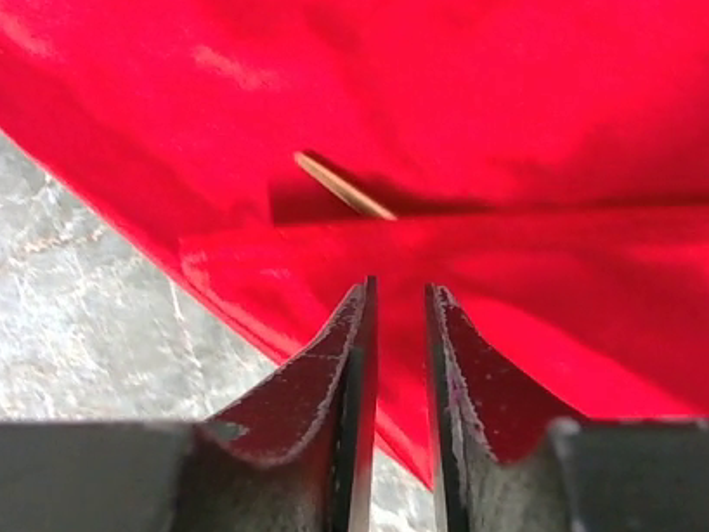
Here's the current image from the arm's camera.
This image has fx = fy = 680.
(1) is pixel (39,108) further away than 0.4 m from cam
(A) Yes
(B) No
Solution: B
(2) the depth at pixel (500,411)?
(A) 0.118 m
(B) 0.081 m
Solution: B
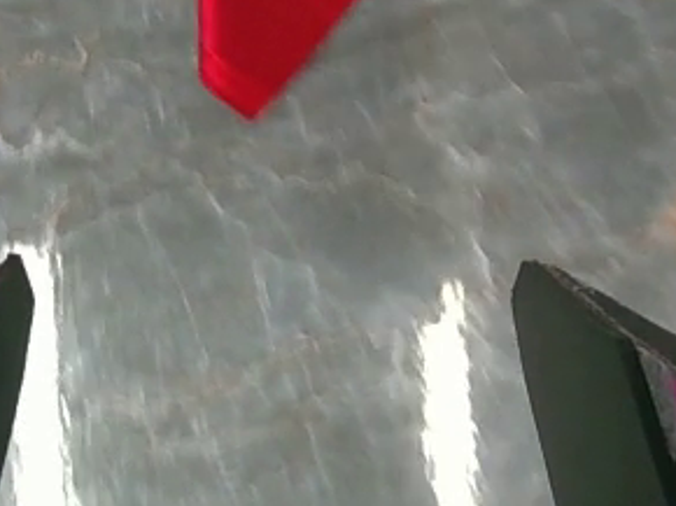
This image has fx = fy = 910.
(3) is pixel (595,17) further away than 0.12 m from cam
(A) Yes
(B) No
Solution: A
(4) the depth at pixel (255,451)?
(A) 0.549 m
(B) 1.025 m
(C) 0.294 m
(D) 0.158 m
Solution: C
